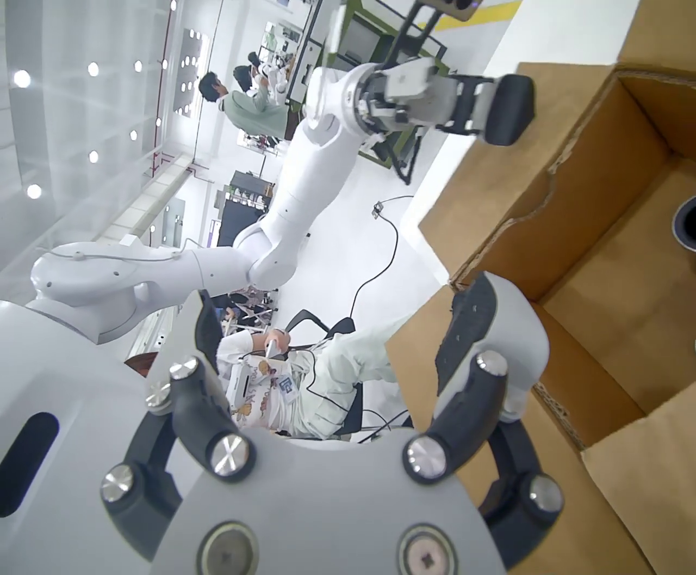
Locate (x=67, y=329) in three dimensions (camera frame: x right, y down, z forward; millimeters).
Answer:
(-265, 47, 239)

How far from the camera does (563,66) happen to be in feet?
0.682

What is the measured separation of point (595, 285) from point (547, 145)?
18.6 cm

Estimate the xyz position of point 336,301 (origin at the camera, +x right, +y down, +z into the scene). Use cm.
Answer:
(-2.0, 19.8, 236.2)

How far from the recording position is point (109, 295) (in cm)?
33.5

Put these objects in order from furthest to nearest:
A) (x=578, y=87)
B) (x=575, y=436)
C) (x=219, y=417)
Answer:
(x=578, y=87) → (x=575, y=436) → (x=219, y=417)

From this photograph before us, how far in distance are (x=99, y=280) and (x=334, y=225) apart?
8.727ft

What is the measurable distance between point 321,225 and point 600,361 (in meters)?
3.181

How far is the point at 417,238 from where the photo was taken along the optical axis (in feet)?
2.026

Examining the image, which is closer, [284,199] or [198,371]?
[198,371]

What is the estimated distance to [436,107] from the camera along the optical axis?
23.0 cm

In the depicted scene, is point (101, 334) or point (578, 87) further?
point (101, 334)

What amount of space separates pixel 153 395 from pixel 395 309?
5.236 feet

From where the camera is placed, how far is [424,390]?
27.7cm

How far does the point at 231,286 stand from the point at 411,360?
13.48 inches

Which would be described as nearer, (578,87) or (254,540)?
(254,540)

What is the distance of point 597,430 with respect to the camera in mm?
171

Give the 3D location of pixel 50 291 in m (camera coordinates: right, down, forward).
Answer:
(-0.342, 0.012, 0.288)

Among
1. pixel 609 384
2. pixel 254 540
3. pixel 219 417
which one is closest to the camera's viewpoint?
pixel 254 540

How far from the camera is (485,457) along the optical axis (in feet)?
0.673

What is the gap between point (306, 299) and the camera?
307.2 centimetres

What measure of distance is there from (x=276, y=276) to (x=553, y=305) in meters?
0.447

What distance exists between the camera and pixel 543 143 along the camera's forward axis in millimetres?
221
